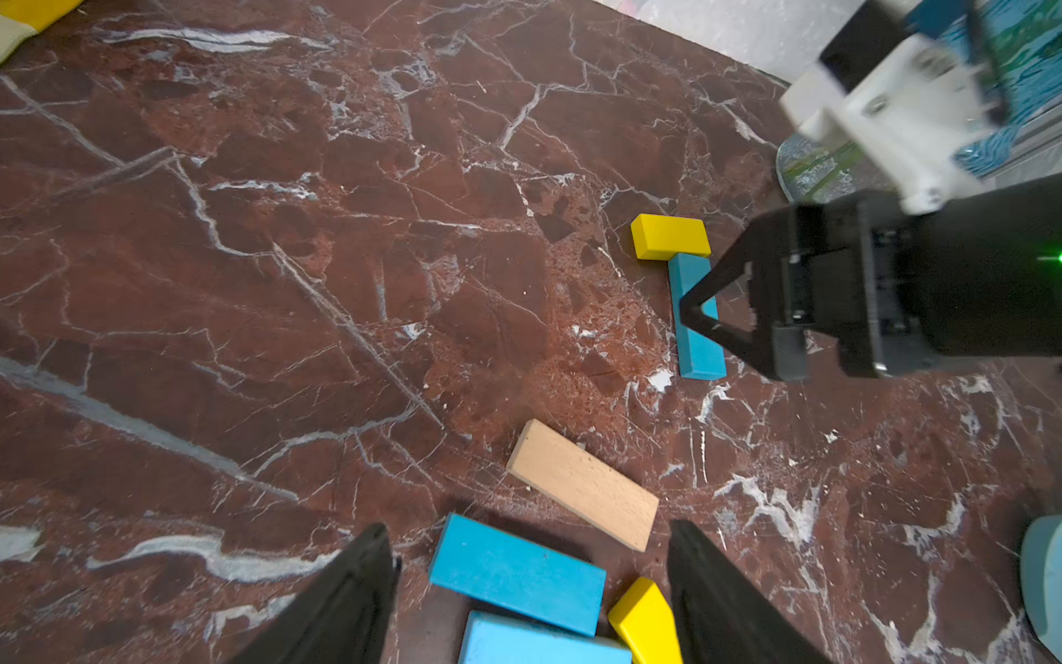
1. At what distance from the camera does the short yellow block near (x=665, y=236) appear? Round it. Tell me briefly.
Roughly 0.29 meters.
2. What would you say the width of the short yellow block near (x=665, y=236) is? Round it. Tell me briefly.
0.03 meters wide.
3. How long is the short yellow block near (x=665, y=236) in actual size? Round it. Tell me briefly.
Roughly 0.06 meters at its longest.
